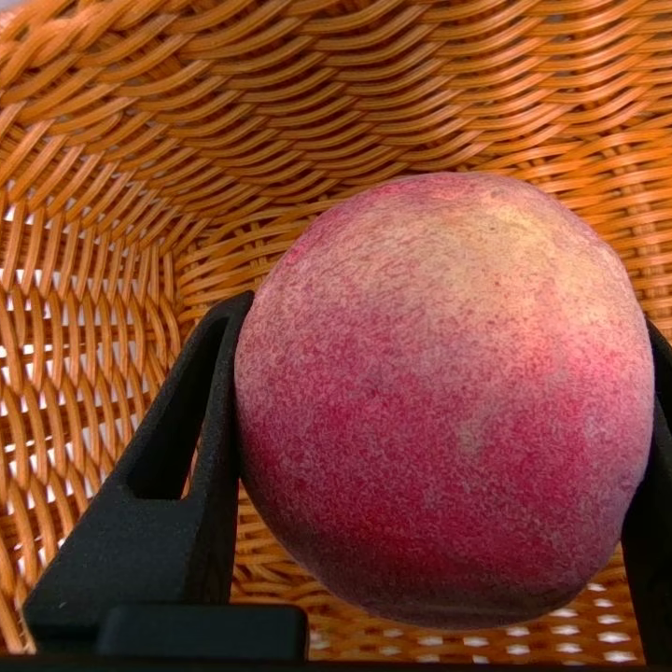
What's the camera depth reading for the basket at (112,147) in cm? Roughly is fine. Just the number.
17
What's the camera depth reading for the fruit at (444,367) in cm? Roughly is fine. Just the number.
8
Width across the fruit at (444,367), please. Answer in cm. Roughly is fine. Just the number.
6
